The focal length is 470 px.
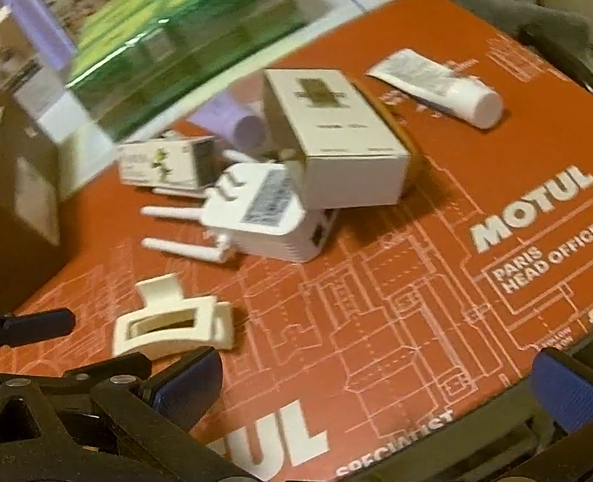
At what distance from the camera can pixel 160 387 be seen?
0.099m

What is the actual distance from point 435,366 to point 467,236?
8.3 centimetres

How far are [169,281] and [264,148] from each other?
13.5 centimetres

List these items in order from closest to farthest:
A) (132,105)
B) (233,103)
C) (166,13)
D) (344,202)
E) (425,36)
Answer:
(344,202) < (233,103) < (425,36) < (166,13) < (132,105)

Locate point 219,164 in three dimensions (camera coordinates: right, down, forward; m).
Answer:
(-0.064, -0.062, 0.383)

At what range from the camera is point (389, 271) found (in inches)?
11.27

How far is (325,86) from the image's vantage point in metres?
0.331

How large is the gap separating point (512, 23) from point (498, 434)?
25.56 inches

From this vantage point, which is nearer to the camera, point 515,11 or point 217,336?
point 217,336

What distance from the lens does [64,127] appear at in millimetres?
644

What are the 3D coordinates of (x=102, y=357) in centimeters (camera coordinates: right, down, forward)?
(-15.8, 9.2, 35.4)

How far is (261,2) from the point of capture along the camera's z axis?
46.4cm

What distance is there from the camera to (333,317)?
0.286m

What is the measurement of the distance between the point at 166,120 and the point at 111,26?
0.157 metres

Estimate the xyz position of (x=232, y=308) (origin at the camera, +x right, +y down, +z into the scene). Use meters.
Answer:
(-0.044, 0.046, 0.324)

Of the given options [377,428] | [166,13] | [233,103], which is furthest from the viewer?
[166,13]

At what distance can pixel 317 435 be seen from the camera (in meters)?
0.249

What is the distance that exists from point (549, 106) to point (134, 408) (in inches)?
13.03

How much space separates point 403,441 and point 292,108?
0.684 ft

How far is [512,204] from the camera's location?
273mm

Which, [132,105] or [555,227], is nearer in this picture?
[555,227]

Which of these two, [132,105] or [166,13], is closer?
[166,13]

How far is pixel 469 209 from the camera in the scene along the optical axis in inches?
11.23
